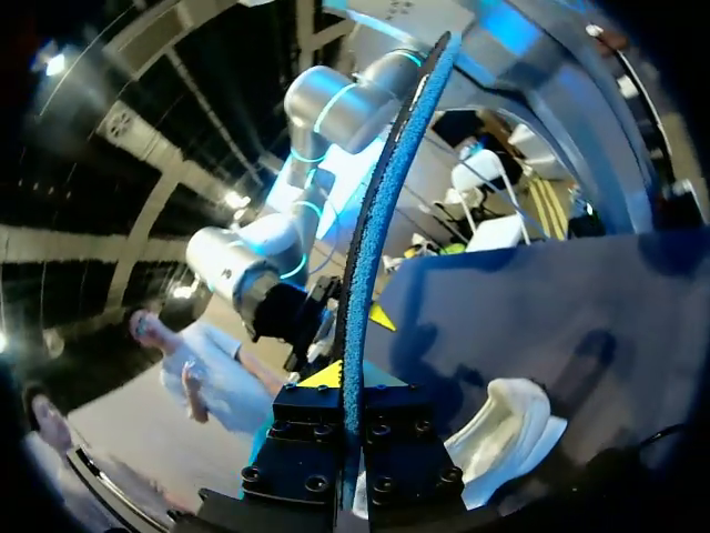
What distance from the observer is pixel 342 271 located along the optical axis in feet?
7.839

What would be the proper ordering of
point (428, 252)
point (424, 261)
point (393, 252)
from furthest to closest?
point (393, 252)
point (428, 252)
point (424, 261)

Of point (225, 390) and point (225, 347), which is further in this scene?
point (225, 347)

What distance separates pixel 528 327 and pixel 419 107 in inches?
14.77

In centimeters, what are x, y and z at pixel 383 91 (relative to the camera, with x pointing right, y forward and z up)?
(5.4, 32.7, 32.2)

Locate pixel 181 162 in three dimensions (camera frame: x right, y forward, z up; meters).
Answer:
(-3.111, 3.060, 1.978)

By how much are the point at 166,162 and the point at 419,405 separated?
4.616m

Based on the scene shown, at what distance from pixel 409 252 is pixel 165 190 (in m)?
4.346

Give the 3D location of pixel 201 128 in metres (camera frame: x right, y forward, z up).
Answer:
(-2.675, 2.908, 2.530)

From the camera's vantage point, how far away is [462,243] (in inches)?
82.93

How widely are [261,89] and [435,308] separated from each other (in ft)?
16.314

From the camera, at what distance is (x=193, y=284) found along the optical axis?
5260 millimetres

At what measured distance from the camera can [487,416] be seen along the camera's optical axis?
18.8 cm

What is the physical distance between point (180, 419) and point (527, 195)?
11.855 feet

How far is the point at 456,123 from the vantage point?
6.184ft

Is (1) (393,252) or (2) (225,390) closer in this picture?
(2) (225,390)

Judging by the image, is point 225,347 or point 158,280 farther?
point 158,280

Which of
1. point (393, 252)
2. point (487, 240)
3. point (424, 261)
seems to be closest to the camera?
point (424, 261)

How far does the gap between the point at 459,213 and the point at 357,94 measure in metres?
1.842

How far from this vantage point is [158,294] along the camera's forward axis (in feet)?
15.348

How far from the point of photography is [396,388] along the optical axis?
0.261 feet

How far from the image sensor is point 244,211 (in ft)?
17.375

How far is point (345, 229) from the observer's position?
2291 mm
